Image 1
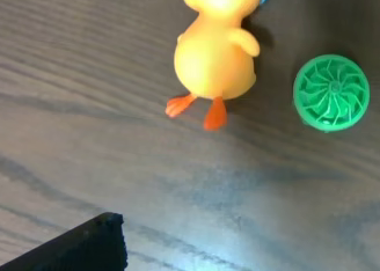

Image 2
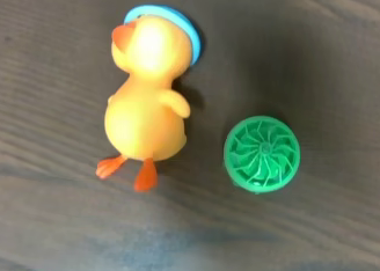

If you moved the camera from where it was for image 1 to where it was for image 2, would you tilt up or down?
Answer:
up
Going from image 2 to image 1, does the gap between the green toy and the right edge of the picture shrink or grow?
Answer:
shrink
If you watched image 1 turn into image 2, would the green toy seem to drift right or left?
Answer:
left
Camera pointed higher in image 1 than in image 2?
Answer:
no
